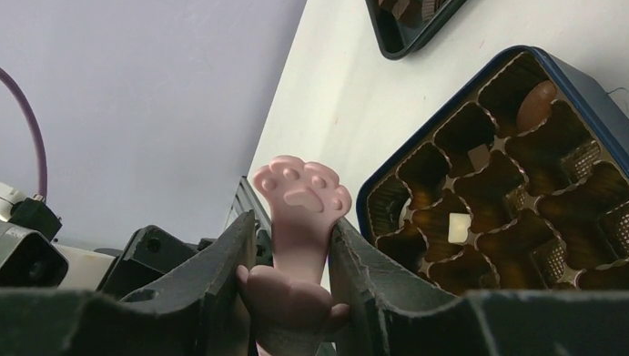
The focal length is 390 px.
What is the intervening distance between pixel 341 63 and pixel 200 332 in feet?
1.72

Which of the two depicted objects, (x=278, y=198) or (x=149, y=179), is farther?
(x=149, y=179)

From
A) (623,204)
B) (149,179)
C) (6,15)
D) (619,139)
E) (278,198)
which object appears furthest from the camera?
(149,179)

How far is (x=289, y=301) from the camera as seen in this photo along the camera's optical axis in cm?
11.5

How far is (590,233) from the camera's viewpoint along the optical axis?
0.730 feet

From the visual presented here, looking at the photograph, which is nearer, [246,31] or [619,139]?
[619,139]

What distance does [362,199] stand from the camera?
35.0cm

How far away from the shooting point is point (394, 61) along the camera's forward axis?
445mm

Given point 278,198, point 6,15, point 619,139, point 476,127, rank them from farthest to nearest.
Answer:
1. point 6,15
2. point 476,127
3. point 619,139
4. point 278,198

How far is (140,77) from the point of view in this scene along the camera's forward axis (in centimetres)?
70.7

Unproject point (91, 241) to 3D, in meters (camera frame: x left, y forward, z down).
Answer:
(0.460, 0.787, 0.131)

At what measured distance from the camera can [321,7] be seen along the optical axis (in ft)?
2.18

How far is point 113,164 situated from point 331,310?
0.75 metres

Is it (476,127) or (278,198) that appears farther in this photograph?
(476,127)

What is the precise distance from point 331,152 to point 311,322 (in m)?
0.42

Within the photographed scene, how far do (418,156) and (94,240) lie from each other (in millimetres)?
733

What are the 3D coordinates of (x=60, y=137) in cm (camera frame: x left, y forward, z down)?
(46.6, 69.4, -7.5)

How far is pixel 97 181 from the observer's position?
749 millimetres

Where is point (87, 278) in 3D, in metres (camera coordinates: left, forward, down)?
(0.118, 0.198, 0.052)

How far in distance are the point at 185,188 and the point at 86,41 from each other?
330mm

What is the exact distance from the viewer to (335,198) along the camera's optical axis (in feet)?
0.45

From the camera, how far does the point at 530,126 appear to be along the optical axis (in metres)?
0.26

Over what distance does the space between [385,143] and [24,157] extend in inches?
26.06
